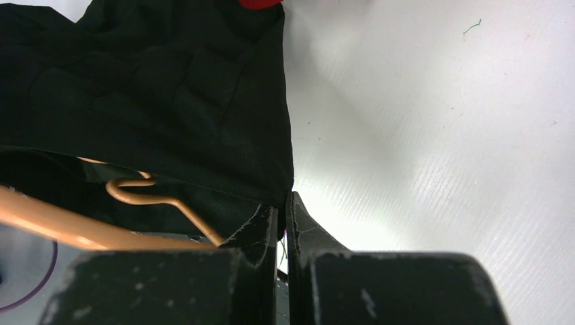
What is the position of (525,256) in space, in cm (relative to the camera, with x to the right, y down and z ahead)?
(21.1, 8.3, 25.7)

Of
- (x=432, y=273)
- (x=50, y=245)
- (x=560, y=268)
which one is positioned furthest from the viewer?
(x=50, y=245)

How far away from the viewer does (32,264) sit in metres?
0.530

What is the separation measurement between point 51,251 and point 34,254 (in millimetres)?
49

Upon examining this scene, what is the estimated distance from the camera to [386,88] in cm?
28.8

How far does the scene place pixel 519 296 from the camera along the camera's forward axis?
0.261 m

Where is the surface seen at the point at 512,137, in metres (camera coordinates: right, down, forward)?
(0.198, -0.023, 0.253)

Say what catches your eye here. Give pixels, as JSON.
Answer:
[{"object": "black skirt", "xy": [156, 88]}]

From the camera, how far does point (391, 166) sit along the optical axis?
11.50 inches

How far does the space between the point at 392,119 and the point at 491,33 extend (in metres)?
0.107

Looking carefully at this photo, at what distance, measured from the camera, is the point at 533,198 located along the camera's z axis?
9.88 inches

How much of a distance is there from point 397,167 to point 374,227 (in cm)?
6.7

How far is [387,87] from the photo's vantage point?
0.287 meters

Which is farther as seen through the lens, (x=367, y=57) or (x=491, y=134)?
(x=367, y=57)

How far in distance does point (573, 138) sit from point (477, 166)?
0.071 m

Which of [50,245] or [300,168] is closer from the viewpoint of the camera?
[300,168]

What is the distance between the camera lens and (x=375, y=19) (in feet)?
0.936

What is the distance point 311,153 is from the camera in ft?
1.054
